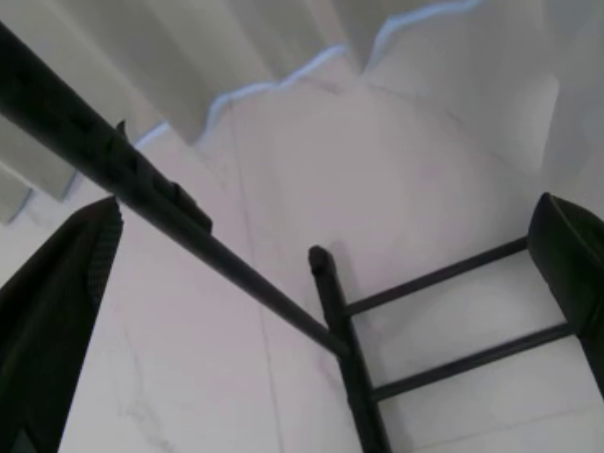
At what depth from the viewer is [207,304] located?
3.290ft

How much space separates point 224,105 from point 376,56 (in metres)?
0.360

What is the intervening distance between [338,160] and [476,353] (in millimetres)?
443

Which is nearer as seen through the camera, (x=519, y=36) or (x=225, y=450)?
(x=225, y=450)

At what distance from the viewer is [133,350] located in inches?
40.10

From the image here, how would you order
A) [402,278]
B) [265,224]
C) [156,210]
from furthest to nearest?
1. [265,224]
2. [402,278]
3. [156,210]

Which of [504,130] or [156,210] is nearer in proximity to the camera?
[156,210]

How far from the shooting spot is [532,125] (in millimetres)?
929

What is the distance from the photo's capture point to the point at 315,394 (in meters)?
0.854

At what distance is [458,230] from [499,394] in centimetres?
26.5

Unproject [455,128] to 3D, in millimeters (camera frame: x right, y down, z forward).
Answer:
(279, -178, 982)

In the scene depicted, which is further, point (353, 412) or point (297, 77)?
point (297, 77)

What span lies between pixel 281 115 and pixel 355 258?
39.1 cm

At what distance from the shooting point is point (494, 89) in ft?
3.247

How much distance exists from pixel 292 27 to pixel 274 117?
189 mm

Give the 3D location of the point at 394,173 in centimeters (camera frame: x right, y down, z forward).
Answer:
(16.9, -9.8, 98.5)

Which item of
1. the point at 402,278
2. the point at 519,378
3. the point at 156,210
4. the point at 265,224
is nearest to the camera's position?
the point at 156,210

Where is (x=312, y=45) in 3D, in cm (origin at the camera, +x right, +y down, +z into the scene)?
(2.3, -39.1, 115.3)

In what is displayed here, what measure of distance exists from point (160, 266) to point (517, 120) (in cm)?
73.1

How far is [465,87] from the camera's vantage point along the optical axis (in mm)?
1012

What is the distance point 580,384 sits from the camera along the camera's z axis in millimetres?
730

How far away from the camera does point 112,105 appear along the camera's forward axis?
1173 mm

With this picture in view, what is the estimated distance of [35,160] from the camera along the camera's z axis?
1.220 metres
